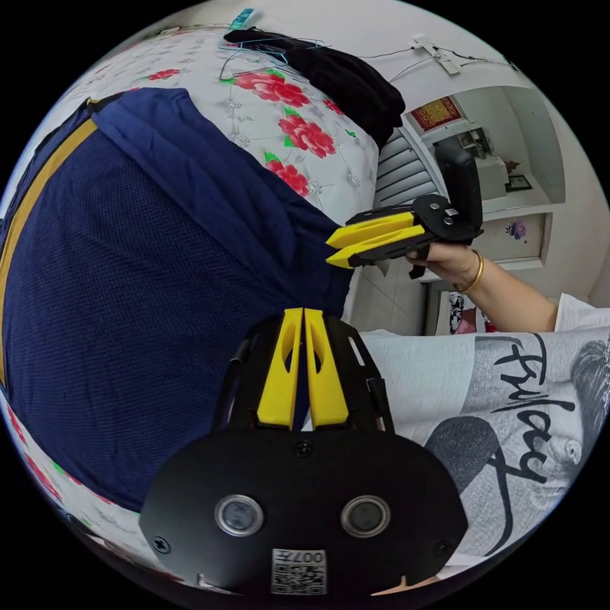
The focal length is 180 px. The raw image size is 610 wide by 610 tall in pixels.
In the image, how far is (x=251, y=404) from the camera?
0.064 metres

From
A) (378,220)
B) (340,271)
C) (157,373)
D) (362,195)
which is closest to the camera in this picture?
(157,373)

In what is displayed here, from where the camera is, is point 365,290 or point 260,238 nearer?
point 260,238

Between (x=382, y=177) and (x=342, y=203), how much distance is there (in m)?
1.564

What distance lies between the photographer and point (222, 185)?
0.528 ft

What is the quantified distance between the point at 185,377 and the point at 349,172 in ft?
1.485

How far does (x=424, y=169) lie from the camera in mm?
960

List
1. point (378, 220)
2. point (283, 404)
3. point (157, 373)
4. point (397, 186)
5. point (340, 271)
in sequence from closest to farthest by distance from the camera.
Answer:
point (283, 404) → point (157, 373) → point (378, 220) → point (340, 271) → point (397, 186)

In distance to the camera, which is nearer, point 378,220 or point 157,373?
point 157,373

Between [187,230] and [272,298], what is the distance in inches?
4.72

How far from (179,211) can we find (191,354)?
14.7 centimetres

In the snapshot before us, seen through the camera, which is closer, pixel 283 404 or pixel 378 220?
pixel 283 404

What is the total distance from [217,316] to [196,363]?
0.053 metres

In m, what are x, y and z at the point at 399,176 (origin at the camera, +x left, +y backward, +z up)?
(-0.790, -1.171, 1.162)

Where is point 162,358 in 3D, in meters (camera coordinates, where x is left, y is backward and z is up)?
(0.139, -0.133, -0.046)

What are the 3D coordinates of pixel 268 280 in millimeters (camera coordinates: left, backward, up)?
(45, -199, 34)

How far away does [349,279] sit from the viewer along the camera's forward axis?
0.271 m

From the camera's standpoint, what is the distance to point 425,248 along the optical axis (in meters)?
0.155

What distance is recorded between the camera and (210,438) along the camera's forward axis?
4.5 cm

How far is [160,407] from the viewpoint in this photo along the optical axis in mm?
124

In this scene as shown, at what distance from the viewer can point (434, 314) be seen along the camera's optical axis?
7.069 feet

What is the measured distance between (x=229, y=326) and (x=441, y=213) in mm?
262

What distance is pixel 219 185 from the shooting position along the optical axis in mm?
159
